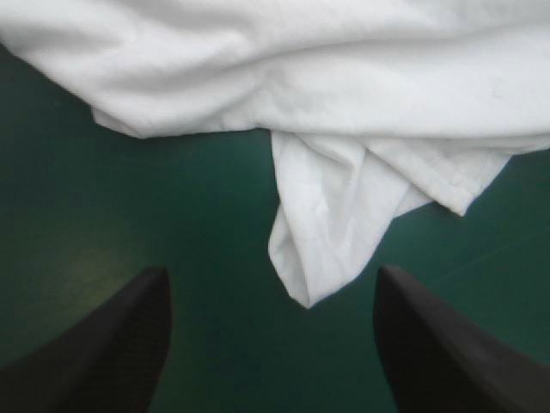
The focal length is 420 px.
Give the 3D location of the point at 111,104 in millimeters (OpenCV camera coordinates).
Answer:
(-78, -39, 208)

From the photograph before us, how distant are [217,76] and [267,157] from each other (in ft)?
0.16

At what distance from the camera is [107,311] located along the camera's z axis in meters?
0.09

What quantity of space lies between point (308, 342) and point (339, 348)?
0.057 feet

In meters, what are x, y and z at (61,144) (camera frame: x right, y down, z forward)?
(-0.107, -0.021, 0.219)

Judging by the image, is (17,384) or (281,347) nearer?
(17,384)

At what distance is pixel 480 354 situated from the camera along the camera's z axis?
0.247 feet

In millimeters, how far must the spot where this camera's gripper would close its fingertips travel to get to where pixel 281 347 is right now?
129

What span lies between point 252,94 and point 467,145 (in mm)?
115

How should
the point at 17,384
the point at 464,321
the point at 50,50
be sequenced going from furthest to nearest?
the point at 50,50 → the point at 464,321 → the point at 17,384

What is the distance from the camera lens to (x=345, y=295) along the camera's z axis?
0.23 meters

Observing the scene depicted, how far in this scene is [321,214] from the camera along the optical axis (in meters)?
0.22

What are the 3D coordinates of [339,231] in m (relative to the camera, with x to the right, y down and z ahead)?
(0.037, 0.025, 0.228)

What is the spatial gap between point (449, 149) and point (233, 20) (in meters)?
0.13

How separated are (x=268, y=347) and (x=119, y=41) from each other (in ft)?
0.58

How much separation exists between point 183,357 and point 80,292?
65 mm

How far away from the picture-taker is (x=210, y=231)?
0.23 m

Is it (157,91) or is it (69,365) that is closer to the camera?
(69,365)

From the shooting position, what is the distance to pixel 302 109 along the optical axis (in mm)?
218

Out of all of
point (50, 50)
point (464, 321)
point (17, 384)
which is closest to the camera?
point (17, 384)

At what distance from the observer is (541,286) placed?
0.782 ft

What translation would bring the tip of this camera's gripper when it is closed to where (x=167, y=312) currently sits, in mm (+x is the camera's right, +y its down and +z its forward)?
(-30, 3, -4)

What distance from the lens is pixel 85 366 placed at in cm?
7.1

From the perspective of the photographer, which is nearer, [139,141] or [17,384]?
[17,384]

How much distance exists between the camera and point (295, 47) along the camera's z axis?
21.7cm

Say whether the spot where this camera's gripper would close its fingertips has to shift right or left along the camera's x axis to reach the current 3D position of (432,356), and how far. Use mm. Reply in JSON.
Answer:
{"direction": "right", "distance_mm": 30}

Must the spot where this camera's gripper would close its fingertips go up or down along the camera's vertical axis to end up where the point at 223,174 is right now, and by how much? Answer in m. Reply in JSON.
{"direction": "up", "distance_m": 0.037}
